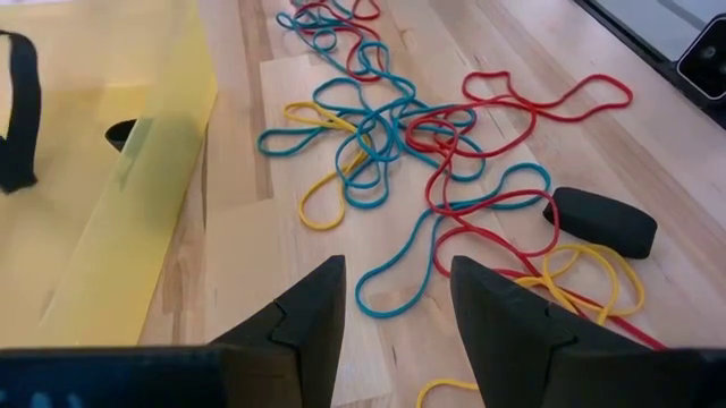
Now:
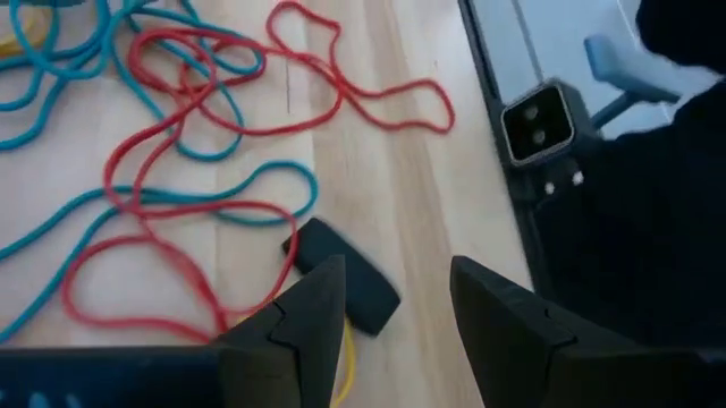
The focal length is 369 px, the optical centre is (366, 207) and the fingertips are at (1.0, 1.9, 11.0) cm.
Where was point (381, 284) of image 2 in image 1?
[637, 215]
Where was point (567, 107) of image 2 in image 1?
out of view
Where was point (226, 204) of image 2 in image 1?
[497, 198]
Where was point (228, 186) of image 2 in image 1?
[491, 189]
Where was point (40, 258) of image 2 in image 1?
[417, 252]
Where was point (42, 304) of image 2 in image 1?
[429, 274]
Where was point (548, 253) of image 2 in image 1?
out of view
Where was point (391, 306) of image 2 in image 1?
[652, 231]
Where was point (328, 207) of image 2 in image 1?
[562, 184]
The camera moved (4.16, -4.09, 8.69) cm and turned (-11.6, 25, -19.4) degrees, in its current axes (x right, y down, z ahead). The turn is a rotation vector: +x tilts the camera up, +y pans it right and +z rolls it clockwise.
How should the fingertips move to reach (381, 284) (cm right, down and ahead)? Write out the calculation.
Same point in image 1: (637, 215)
Lens distortion: small
Without the rotation = (637, 215) rotated by (11.6, -25, 19.4) degrees = (439, 195)
Parallax in y = 195 - 284 = -89 px
Pixels from centre = 195 - 207 = -12 px
Depth = (focal length * move down - pixels from centre * move ahead) / parallax = (369 * (-4.09) - (-12) * 8.69) / (-89) = (-1509.21 - (-104.28)) / (-89) = -1404.93 / (-89) = 15.8 cm
Right of the camera = (x - centre x) * depth / focal length = (381 - 366) * 15.8 / 369 = 0.6 cm
Down from the camera = (y - centre y) * depth / focal length = (284 - 207) * 15.8 / 369 = 3.3 cm
Offset = (right, down, depth) - fingertips = (0.6, 3.3, 15.8) - (1.0, 1.9, 11.0) = (-0.4, 1.4, 4.8) cm
If I closed now, would that point be between the fingertips? no
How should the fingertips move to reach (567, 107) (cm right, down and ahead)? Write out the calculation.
Same point in image 1: out of view, so can't triangulate
Estimated depth ~ 21.9 cm
Right of the camera ~ 12.1 cm
Down from the camera ~ -6.0 cm
Offset = (right, down, depth) - fingertips = (12.1, -6.0, 21.9) - (1.0, 1.9, 11.0) = (11.1, -7.9, 10.9) cm
If I closed now, would that point be between the fingertips? no
